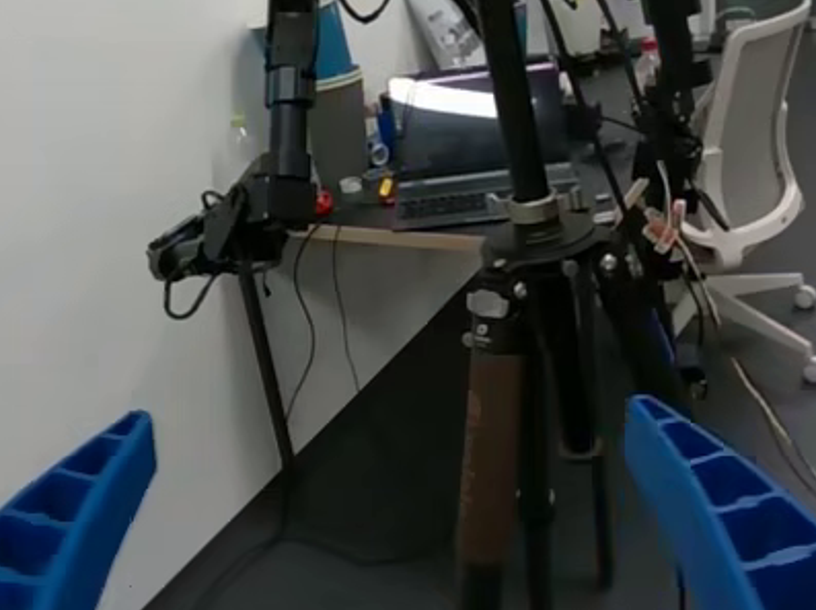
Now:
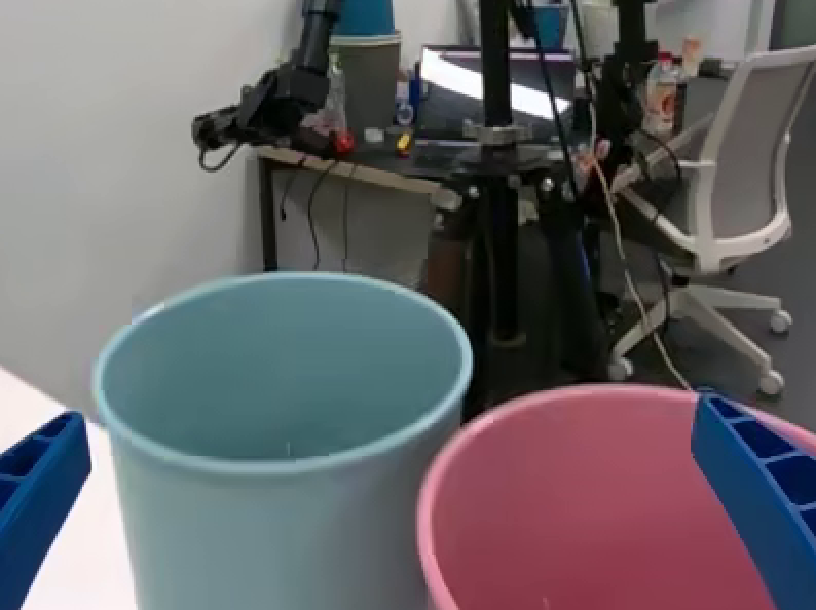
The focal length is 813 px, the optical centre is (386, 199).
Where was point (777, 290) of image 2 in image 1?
[797, 264]
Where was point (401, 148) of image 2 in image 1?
[385, 196]
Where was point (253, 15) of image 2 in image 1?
[196, 76]
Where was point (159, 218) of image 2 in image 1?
[129, 323]
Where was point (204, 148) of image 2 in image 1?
[168, 284]
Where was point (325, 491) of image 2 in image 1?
out of view
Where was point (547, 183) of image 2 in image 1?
[608, 260]
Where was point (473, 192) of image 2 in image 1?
[519, 289]
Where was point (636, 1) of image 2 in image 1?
[676, 15]
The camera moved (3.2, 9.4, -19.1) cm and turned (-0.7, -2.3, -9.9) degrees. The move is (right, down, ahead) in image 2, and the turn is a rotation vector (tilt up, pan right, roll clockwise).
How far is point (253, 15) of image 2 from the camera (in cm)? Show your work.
Match in image 1: (196, 76)
Lens distortion: small
With the camera's turn undone = (196, 76) rotated by (0.7, 2.3, 9.9) degrees = (254, 39)
Parallax in y = 39 - 15 = 24 px
Pixels from centre = 39 - 199 = -160 px
Depth = (focal length * move down - pixels from centre * move ahead) / parallax = (813 * 9.4 - (-160) * (-19.1)) / 24 = (7642.2 - 3056) / 24 = 4586.2 / 24 = 191.1 cm
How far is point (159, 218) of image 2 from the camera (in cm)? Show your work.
Match in image 1: (129, 323)
Lens distortion: small
With the camera's turn undone = (129, 323) rotated by (0.7, 2.3, 9.9) degrees = (148, 269)
Parallax in y = 269 - 218 = 51 px
Pixels from centre = 269 - 199 = 70 px
Depth = (focal length * move down - pixels from centre * move ahead) / parallax = (813 * 9.4 - 70 * (-19.1)) / 51 = (7642.2 - (-1337)) / 51 = 8979.2 / 51 = 176.1 cm
